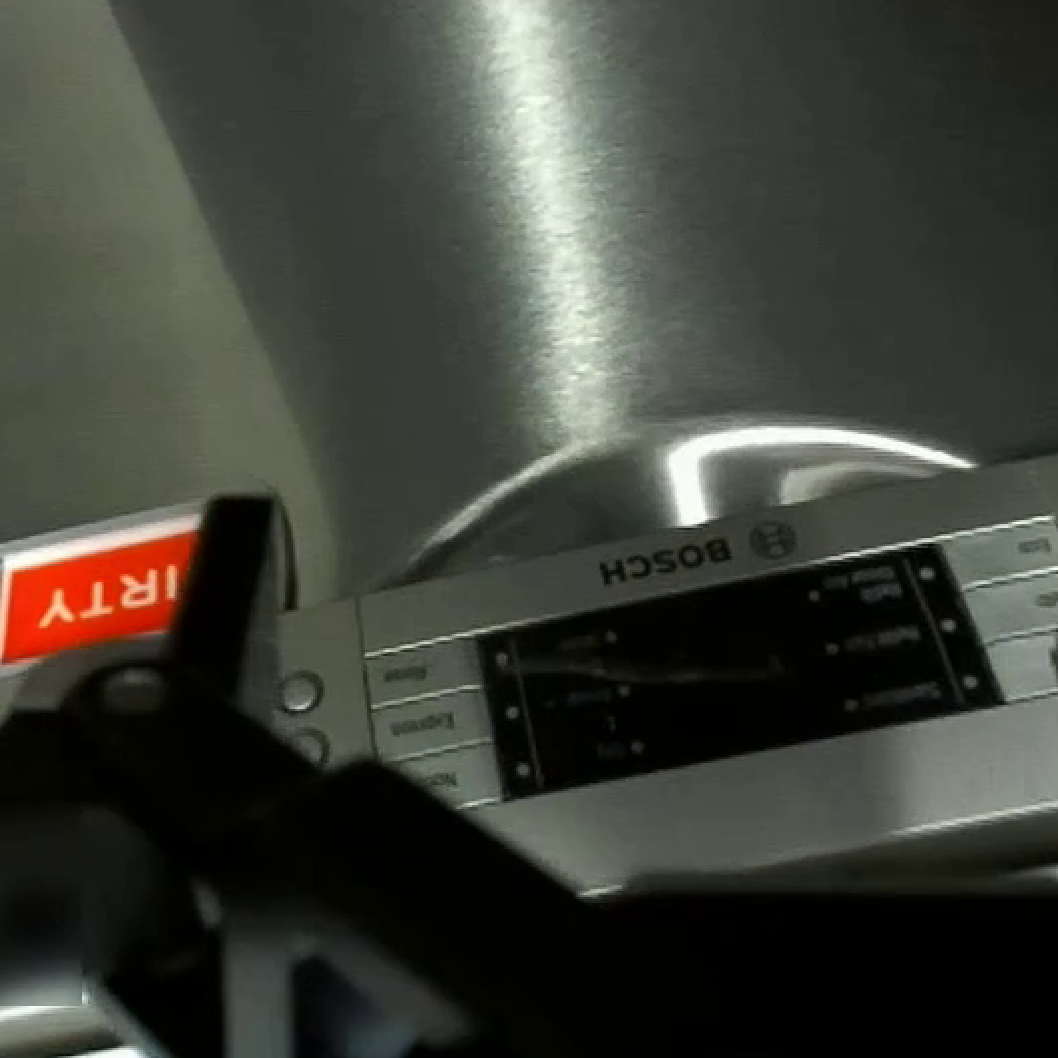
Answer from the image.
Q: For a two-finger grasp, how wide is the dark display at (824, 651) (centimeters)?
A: Looks like 4.2 centimeters.
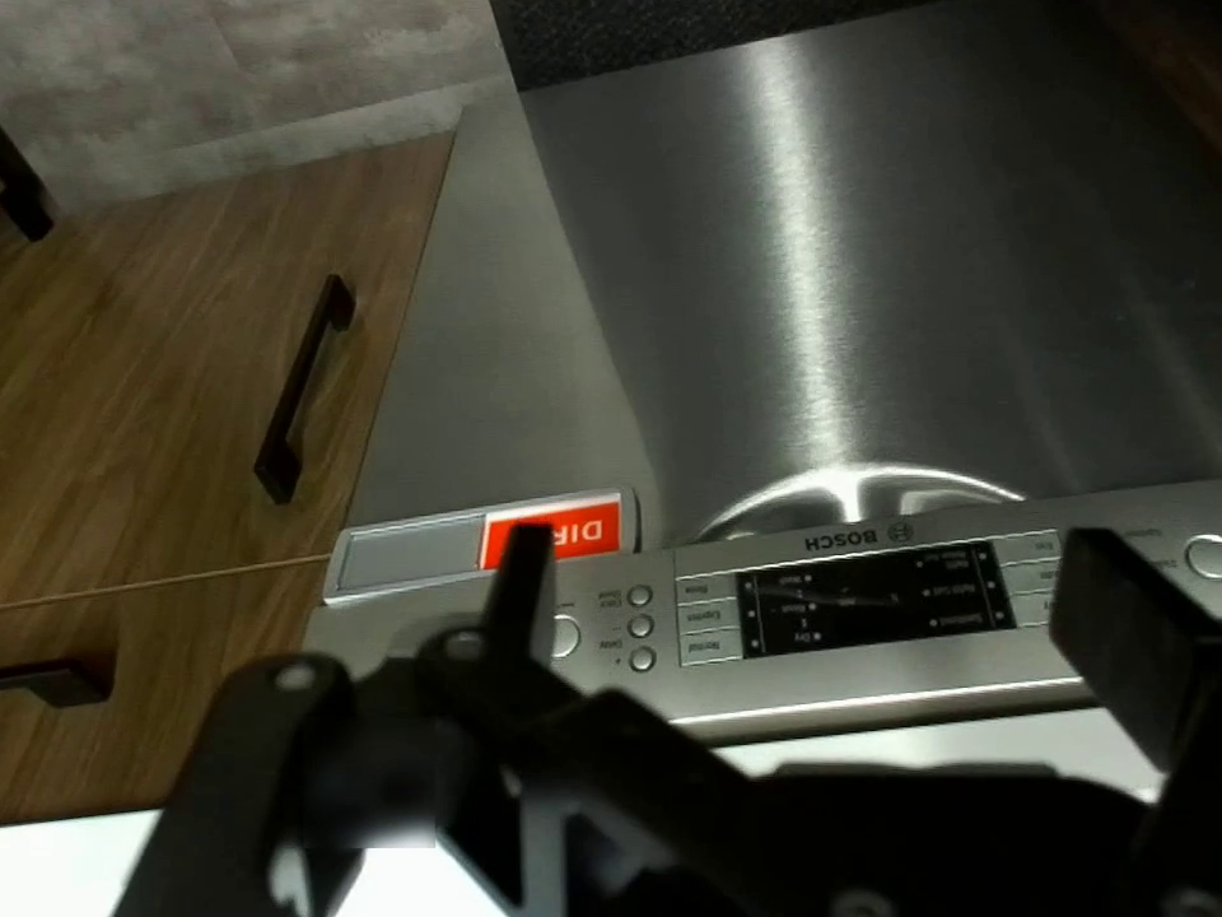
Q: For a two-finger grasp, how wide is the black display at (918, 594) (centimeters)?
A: Looks like 4.2 centimeters.
